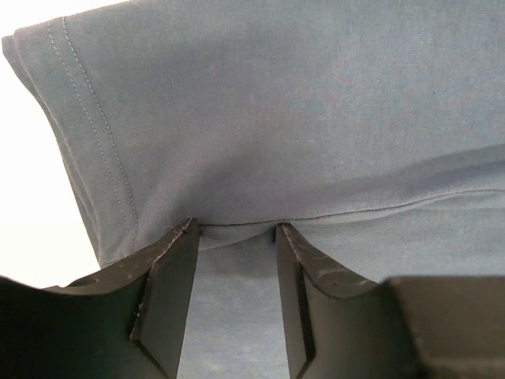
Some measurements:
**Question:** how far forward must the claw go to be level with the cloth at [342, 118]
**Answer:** 2.3 centimeters

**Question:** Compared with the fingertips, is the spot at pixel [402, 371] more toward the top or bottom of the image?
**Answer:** bottom

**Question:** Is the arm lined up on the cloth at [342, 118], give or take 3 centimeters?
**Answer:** no

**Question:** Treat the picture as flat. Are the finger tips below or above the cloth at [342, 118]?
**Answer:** below

